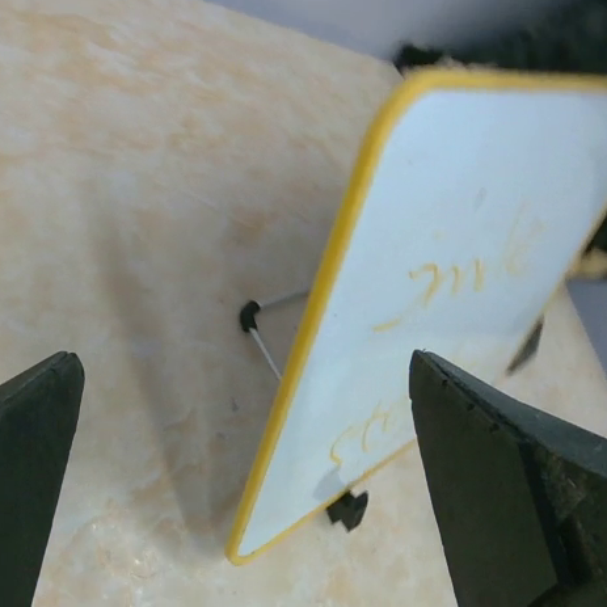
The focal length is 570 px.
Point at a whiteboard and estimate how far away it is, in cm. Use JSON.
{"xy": [502, 151], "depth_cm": 24.8}
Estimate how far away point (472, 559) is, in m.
0.105
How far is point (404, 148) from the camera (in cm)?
19.1
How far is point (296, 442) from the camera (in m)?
0.270
